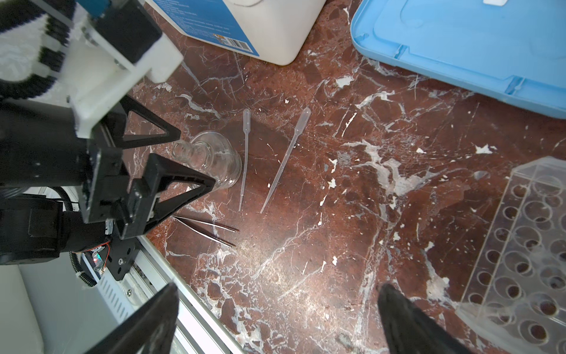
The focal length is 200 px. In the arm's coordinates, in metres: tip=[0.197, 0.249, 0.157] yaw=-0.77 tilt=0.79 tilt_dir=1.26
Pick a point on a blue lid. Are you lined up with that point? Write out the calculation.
Blue lid: pixel (492, 49)
Where the gripper would land if lowered vertically: (327, 254)
Error right in the picture ≈ 0.171 m
Error up in the picture ≈ 0.187 m
Picture right, in the arm's axes = (cos(yaw), sin(yaw)) = (cos(-0.77), sin(-0.77)) = (0.718, -0.696)
Picture up, in the arm's axes = (-sin(yaw), cos(yaw)) = (0.696, 0.718)
Move = error right * picture right + error up * picture up = 0.171 * (0.718, -0.696) + 0.187 * (0.696, 0.718) = (0.253, 0.015) m
New position = tip + move = (0.197, 0.249) + (0.253, 0.015) = (0.450, 0.264) m
Distance to move = sqrt(0.253^2 + 0.015^2) = 0.253 m
Lined up (within 0.02 m)? 0.253 >= 0.02, so no
